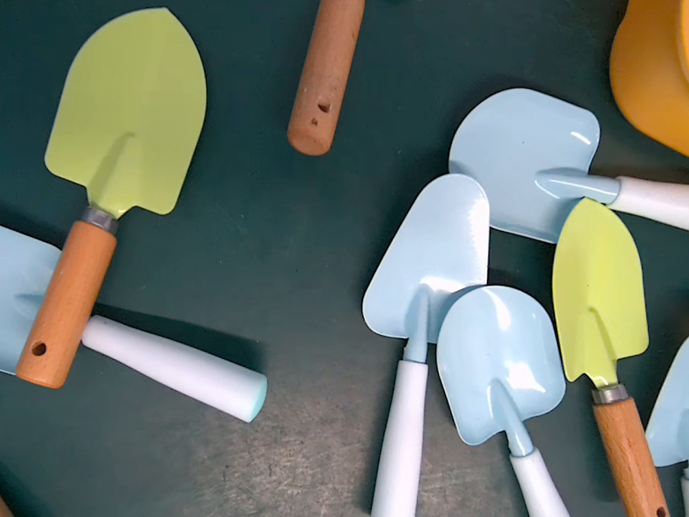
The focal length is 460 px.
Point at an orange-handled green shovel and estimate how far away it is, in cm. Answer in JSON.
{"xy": [130, 115], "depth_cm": 24.3}
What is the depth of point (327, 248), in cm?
26.5
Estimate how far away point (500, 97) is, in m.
0.249
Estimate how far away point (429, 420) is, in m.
0.284
